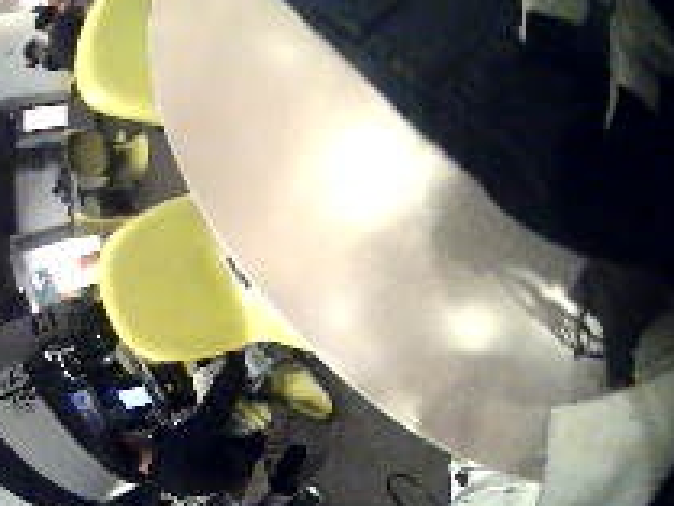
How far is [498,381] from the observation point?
0.090 metres

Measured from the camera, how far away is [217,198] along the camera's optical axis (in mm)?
157

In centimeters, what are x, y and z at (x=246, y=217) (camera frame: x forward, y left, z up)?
(14.6, 5.7, 2.3)

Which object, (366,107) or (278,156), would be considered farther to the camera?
(278,156)

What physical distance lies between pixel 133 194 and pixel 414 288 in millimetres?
3614

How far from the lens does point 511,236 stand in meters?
0.077

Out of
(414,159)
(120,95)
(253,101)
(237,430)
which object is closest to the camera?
(414,159)

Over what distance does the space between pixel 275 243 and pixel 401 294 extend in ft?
0.249

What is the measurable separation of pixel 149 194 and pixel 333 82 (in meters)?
2.892

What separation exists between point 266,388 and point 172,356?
0.812m

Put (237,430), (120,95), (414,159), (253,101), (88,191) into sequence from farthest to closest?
(88,191) → (237,430) → (120,95) → (253,101) → (414,159)

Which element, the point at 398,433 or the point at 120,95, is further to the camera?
the point at 398,433

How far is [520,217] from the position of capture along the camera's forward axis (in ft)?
0.238

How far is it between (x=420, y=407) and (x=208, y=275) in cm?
70.3

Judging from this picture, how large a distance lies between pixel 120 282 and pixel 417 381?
686 millimetres

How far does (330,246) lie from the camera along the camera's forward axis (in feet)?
0.389

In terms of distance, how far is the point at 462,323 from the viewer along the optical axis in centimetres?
9.4

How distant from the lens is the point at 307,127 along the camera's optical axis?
0.106m

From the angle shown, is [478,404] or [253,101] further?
[253,101]

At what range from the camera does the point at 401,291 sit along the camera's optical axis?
0.345ft

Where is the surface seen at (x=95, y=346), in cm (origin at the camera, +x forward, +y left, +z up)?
(248.1, 374.0, -154.3)

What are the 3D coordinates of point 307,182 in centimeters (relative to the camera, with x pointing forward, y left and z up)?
(11.5, 1.4, 3.5)

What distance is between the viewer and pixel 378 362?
0.398 ft
